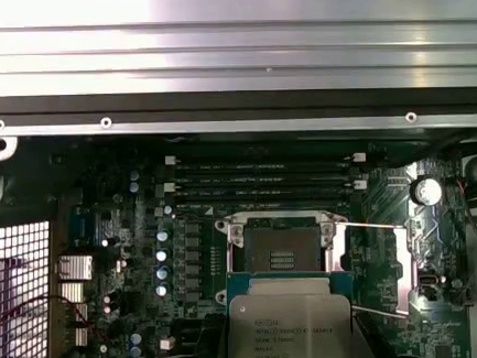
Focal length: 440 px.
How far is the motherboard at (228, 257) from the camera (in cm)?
32.9
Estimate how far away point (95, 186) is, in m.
0.344
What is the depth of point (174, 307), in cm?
33.4
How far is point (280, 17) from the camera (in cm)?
37.4
